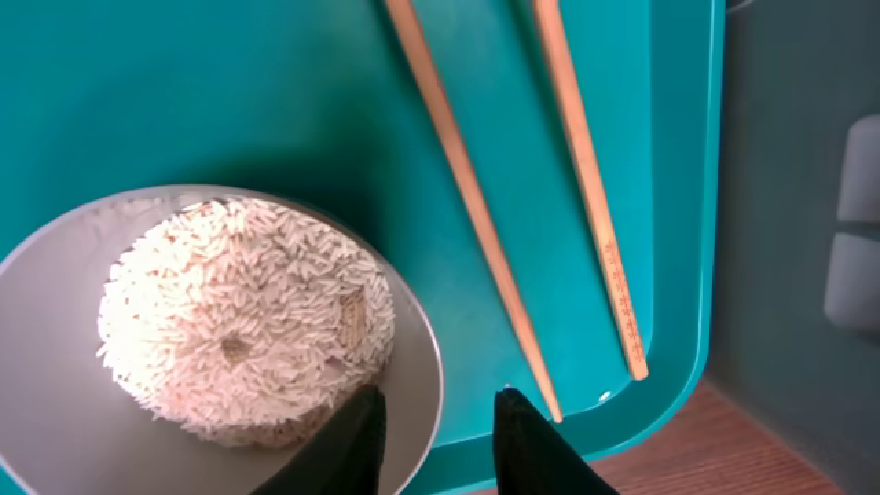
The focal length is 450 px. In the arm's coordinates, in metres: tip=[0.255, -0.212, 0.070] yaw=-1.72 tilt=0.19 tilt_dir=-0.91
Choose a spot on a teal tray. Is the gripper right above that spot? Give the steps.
Teal tray: at (245, 94)
Where the gripper would land: (413, 277)
Error right in the image ≈ -0.051 m
Error up in the image ≈ 0.064 m
Image right, in the arm's axes = (cos(yaw), sin(yaw)) = (cos(-1.72), sin(-1.72)) = (-0.149, -0.989)
Image up, in the arm's axes = (-sin(yaw), cos(yaw)) = (0.989, -0.149)
Move = error right × image right + error up × image up = -0.051 × (-0.149, -0.989) + 0.064 × (0.989, -0.149) = (0.071, 0.041) m
Target = tip + move = (0.255, -0.212) + (0.071, 0.041) = (0.326, -0.171) m
Distance to move = √(0.071² + 0.041²) = 0.082 m
Lined up (within 0.02 m)? 0.082 ≥ 0.02, so no
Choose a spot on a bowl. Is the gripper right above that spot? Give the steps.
Bowl: at (87, 446)
Where the gripper would land: (413, 277)
Error right in the image ≈ -0.101 m
Error up in the image ≈ -0.039 m
Image right, in the arm's axes = (cos(yaw), sin(yaw)) = (cos(-1.72), sin(-1.72)) = (-0.149, -0.989)
Image up, in the arm's axes = (-sin(yaw), cos(yaw)) = (0.989, -0.149)
Move = error right × image right + error up × image up = -0.101 × (-0.149, -0.989) + (-0.039) × (0.989, -0.149) = (-0.024, 0.106) m
Target = tip + move = (0.255, -0.212) + (-0.024, 0.106) = (0.231, -0.106) m
Distance to move = √((-0.024)² + 0.106²) = 0.109 m
Lined up (within 0.02 m)? 0.109 ≥ 0.02, so no
